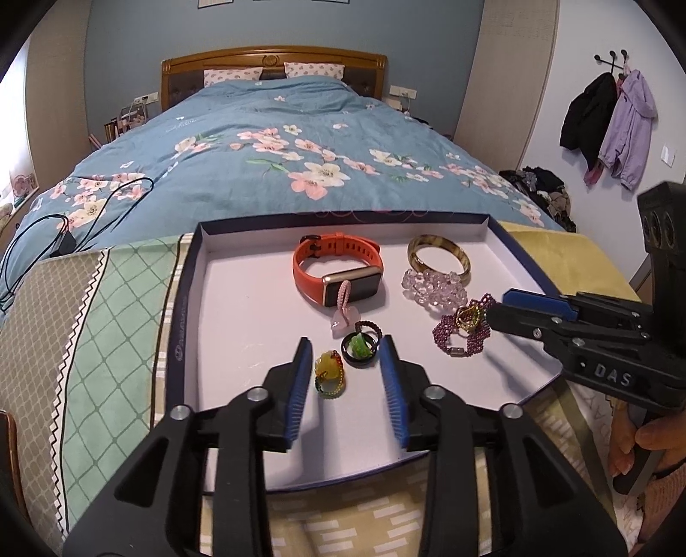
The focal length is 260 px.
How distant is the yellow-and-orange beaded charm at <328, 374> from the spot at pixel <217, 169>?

43.9 cm or so.

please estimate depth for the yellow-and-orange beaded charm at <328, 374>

It's 13.8 cm away.

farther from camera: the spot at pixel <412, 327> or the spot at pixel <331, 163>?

The farther one is the spot at pixel <331, 163>.

